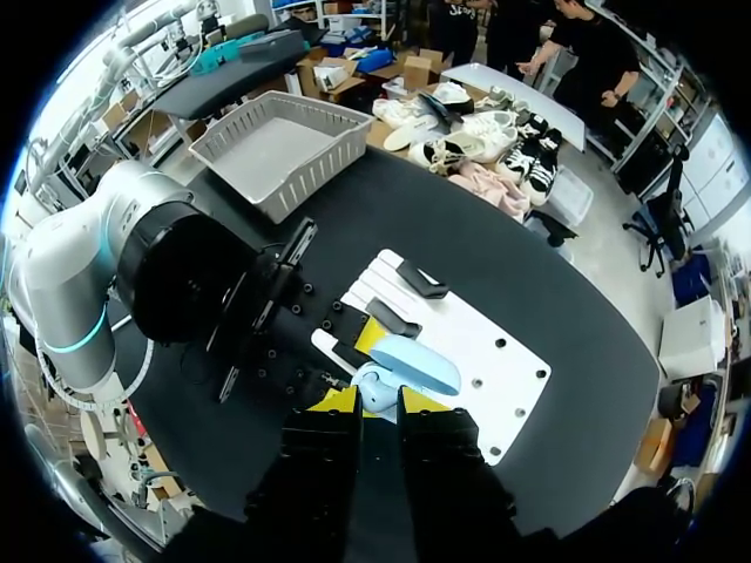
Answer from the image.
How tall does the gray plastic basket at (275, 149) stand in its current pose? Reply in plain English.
Its top is 3 inches up.
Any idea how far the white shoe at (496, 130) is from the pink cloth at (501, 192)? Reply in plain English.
Roughly 13 inches.
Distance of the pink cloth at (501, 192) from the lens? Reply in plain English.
It's roughly 23 inches from the lens.
